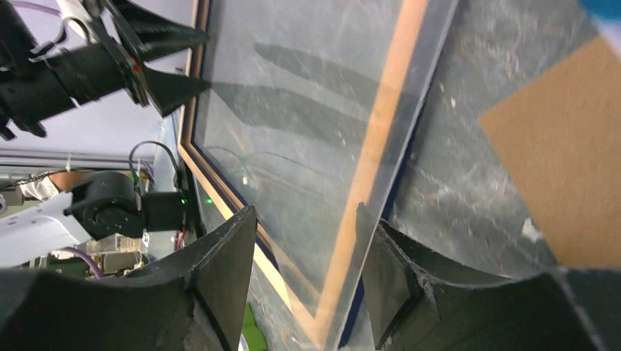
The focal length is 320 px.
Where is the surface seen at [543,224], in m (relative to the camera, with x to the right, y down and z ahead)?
(0.084, 0.017, 0.113)

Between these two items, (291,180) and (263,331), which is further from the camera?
(263,331)

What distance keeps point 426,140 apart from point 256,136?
19.8 cm

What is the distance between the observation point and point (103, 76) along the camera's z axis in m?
0.345

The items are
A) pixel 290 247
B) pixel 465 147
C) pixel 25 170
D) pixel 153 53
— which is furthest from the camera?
pixel 25 170

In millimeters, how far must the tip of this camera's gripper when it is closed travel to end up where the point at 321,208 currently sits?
80

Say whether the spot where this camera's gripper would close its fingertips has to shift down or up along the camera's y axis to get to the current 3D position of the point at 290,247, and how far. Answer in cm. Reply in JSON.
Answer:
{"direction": "down", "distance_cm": 4.2}

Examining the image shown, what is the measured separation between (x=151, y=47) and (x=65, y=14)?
13.9 centimetres

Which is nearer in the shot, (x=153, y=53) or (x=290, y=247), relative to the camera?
(x=290, y=247)

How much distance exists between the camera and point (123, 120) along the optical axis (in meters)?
0.703

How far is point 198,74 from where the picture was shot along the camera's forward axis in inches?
19.09

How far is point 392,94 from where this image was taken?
0.149 m

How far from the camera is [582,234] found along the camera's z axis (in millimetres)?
103

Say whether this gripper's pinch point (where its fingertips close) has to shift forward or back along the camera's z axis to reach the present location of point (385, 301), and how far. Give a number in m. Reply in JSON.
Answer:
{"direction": "back", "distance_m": 0.056}

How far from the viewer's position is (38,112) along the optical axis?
0.324 meters

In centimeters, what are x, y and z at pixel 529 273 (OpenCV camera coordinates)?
(8.4, 3.7, 12.0)

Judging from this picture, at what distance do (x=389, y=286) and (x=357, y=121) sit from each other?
0.420ft

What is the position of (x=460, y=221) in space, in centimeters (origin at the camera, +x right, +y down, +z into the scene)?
(6.9, 2.0, 14.2)

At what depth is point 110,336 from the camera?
4.6cm

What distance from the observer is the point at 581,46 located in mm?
108

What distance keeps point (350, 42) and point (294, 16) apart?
8.4 centimetres

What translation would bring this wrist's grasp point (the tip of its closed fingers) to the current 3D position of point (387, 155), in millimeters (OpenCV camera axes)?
(41, -27, 8)

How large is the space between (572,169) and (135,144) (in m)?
0.837

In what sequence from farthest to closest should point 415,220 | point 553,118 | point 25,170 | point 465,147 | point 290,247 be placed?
point 25,170 > point 290,247 > point 415,220 > point 465,147 > point 553,118

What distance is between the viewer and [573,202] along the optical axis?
0.105m

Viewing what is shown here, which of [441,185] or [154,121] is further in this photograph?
[154,121]

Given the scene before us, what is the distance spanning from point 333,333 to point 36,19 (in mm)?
646
